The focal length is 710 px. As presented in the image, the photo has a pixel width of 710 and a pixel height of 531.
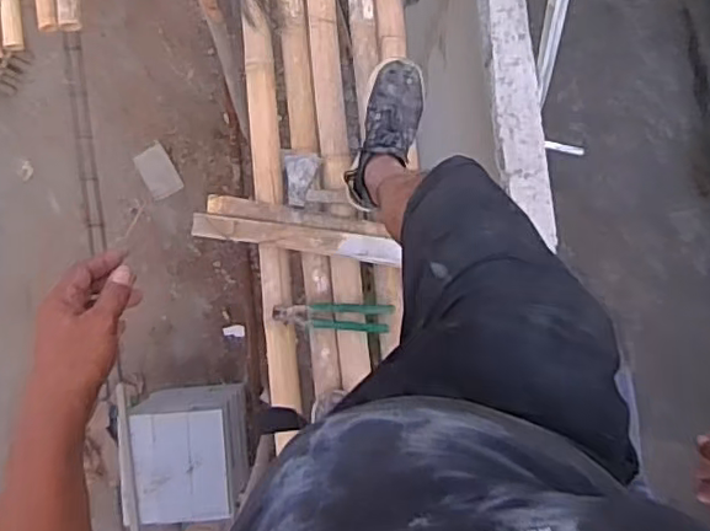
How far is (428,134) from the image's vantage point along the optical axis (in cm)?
245.2

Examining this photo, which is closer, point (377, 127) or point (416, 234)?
point (416, 234)

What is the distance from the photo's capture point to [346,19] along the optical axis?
1.524 meters

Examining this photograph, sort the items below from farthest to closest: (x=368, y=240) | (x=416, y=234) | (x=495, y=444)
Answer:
(x=368, y=240), (x=416, y=234), (x=495, y=444)

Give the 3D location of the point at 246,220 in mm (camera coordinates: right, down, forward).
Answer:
(-225, -95, 1460)

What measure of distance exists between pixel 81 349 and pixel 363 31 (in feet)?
3.713

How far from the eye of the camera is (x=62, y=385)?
0.535 meters

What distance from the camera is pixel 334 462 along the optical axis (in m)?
0.440

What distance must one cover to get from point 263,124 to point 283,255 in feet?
0.927

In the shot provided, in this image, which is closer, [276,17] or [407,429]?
[407,429]

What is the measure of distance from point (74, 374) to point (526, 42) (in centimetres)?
137.1

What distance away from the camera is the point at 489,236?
0.770 meters

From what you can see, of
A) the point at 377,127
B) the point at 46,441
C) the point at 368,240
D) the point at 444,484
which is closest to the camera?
the point at 444,484

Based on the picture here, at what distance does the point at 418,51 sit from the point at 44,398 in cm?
218.6

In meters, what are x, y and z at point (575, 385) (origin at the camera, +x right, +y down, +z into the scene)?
(0.192, 0.103, 0.648)

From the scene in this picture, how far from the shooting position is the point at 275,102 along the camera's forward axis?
1485 millimetres

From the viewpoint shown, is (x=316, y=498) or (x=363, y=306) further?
(x=363, y=306)

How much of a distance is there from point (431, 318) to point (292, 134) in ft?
2.728

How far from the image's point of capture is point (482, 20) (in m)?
1.650

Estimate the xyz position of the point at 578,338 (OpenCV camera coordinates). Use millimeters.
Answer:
(210, 66, 689)

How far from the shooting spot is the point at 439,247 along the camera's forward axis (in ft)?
2.609

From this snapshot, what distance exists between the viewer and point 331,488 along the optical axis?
1.364 ft

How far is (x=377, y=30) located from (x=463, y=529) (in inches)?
52.57
